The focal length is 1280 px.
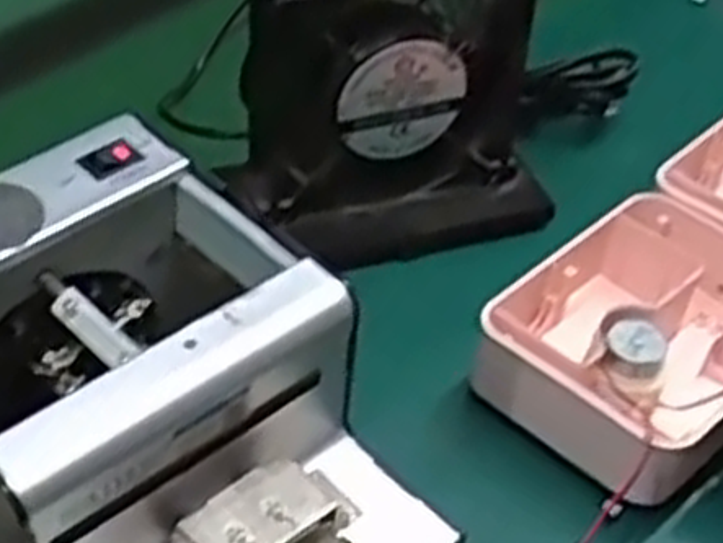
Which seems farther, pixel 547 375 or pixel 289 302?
pixel 547 375

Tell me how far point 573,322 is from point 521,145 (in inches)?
4.14

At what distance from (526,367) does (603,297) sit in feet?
0.326

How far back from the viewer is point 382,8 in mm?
599

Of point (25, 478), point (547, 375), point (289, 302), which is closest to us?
point (25, 478)

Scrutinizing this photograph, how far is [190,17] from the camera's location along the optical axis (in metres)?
1.098

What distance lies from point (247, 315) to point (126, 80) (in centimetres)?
82.0

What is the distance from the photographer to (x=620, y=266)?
594 millimetres

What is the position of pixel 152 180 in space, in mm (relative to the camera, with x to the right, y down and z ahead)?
(-70, -31, 425)

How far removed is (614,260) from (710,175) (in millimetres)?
86

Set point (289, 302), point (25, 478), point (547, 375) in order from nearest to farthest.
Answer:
point (25, 478), point (289, 302), point (547, 375)

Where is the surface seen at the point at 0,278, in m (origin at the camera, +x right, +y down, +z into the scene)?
(-0.119, 0.002, 0.410)

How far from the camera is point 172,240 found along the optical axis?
0.453 metres

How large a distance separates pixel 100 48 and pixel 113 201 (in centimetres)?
76.5

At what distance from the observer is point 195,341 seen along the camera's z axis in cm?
37.7

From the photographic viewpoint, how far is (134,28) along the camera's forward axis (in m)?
1.121

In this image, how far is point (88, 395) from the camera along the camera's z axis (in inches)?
14.18

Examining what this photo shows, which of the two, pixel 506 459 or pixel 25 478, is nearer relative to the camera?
pixel 25 478

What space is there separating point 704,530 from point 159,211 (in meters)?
0.252

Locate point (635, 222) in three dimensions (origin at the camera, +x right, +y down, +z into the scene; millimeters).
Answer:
(117, -21, 581)

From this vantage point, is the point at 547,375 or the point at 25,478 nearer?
the point at 25,478

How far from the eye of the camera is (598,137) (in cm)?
70.1

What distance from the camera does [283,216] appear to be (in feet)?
1.980
